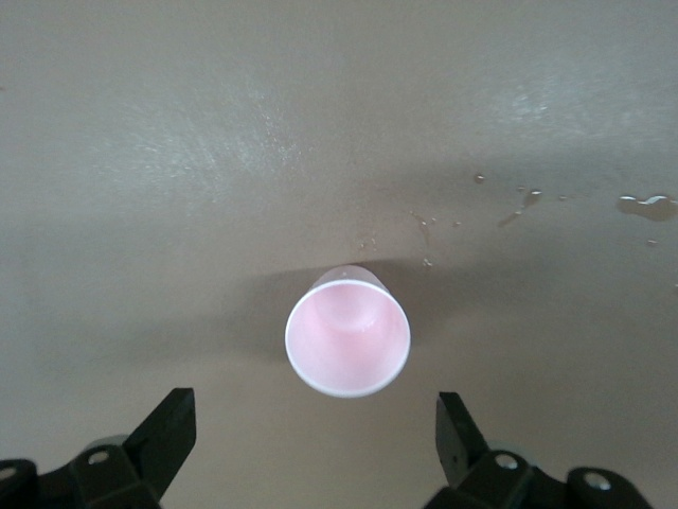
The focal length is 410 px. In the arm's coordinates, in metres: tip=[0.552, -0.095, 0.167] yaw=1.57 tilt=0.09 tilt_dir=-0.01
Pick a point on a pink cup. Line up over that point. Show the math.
Pink cup: at (346, 334)
Going straight down, the gripper lands at: (329, 297)
Gap right in the picture ≈ 0.014 m
Gap up in the picture ≈ -0.031 m
Picture right, in the arm's axes = (cos(yaw), sin(yaw)) = (cos(1.57), sin(1.57)) = (0.001, 1.000)
Picture up, in the arm's axes = (-sin(yaw), cos(yaw)) = (-1.000, 0.001)
Move = gap right × picture right + gap up × picture up = 0.014 × (0.001, 1.000) + (-0.031) × (-1.000, 0.001) = (0.031, 0.014) m
Goal = tip + move = (0.552, -0.095) + (0.031, 0.014) = (0.583, -0.081) m
Distance to move = √(0.031² + 0.014²) = 0.034 m
Already lined up (within 0.02 m)? 0.034 ≥ 0.02, so no
